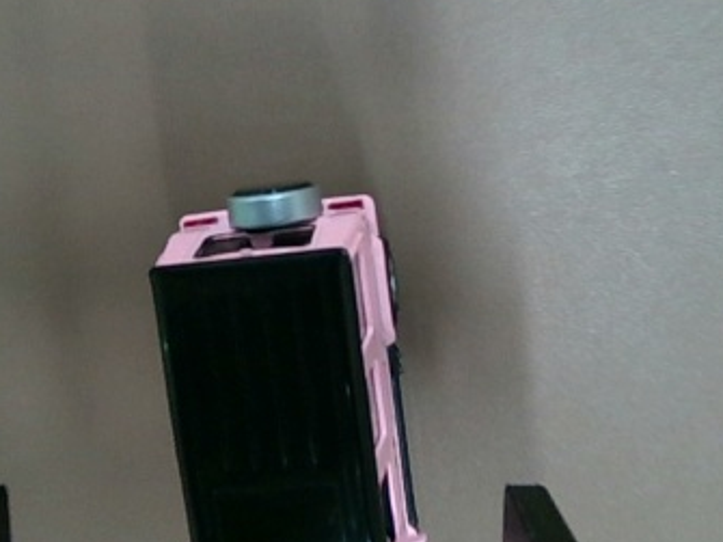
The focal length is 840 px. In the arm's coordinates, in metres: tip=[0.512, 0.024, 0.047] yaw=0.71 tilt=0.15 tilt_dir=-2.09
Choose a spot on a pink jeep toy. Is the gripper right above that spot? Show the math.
Pink jeep toy: at (273, 288)
Going straight down, the gripper lands at: (267, 479)
Gap right in the picture ~ 0.002 m
Gap up in the picture ~ 0.041 m
Picture right, in the arm's axes = (cos(yaw), sin(yaw)) = (cos(0.71), sin(0.71)) = (0.758, 0.652)
Picture up, in the arm's axes = (-sin(yaw), cos(yaw)) = (-0.652, 0.758)
Move = gap right * picture right + gap up * picture up = 0.002 * (0.758, 0.652) + 0.041 * (-0.652, 0.758) = (-0.025, 0.032) m
Goal = tip + move = (0.512, 0.024) + (-0.025, 0.032) = (0.487, 0.056) m
Length of the move = sqrt((-0.025)**2 + 0.032**2) = 0.041 m
Lined up (within 0.02 m)? 0.041 >= 0.02, so no
